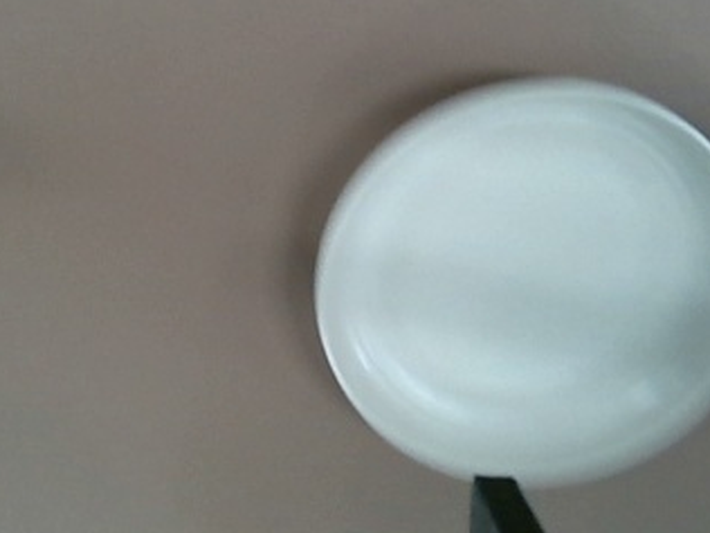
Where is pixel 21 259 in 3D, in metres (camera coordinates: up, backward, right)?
(0.003, -0.412, -0.162)

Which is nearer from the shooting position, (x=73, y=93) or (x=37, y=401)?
(x=73, y=93)

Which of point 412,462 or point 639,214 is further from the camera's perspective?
point 412,462

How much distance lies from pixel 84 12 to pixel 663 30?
0.251 metres

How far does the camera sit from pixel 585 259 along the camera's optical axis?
417 millimetres

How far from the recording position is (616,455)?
44.6cm

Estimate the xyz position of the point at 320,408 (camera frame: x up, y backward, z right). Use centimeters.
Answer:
(-7.1, -45.3, -1.9)

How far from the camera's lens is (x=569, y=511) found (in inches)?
19.05

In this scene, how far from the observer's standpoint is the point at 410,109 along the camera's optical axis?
38.7 centimetres

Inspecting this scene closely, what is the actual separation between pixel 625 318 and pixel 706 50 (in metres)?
0.129

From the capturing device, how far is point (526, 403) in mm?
448

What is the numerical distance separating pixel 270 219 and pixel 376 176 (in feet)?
0.191

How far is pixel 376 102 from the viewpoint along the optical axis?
15.14 inches

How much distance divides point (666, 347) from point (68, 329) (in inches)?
11.42

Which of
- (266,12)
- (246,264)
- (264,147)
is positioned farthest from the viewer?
(246,264)

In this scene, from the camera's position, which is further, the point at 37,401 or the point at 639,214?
the point at 37,401

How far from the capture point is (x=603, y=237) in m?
0.412

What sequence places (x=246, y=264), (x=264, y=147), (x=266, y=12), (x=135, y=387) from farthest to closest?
(x=135, y=387), (x=246, y=264), (x=264, y=147), (x=266, y=12)

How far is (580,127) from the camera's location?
1.263ft

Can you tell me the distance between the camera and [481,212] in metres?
0.404

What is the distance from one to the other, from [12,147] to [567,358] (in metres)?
0.284

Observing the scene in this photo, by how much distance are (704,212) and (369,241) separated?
0.489 feet

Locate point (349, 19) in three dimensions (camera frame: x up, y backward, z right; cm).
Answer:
(10.7, -36.8, -0.3)
